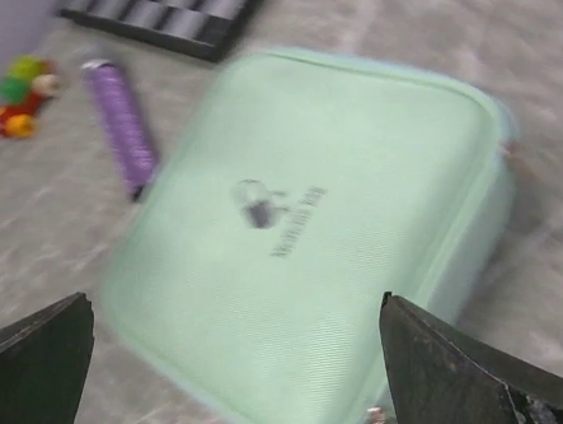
Query: What's nearer the camera in this picture, the spot at <404, 410> or the spot at <470, 152>? Format: JSON
Result: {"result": "spot at <404, 410>"}
Query: The spot at <54, 205> — depth, in m? Format: JSON
Result: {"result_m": 0.555}
Query: Which one is less deep in the scene, the spot at <455, 97> or the spot at <76, 371>? Format: JSON
Result: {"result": "spot at <76, 371>"}
Query: depth from camera for the spot at <519, 301>
Answer in m. Format: JSON
Result: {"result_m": 0.344}
Query: Find the real distance, not the image one, between the spot at <519, 301> and the spot at <76, 371>. Answer in m. Format: JSON
Result: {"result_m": 0.306}
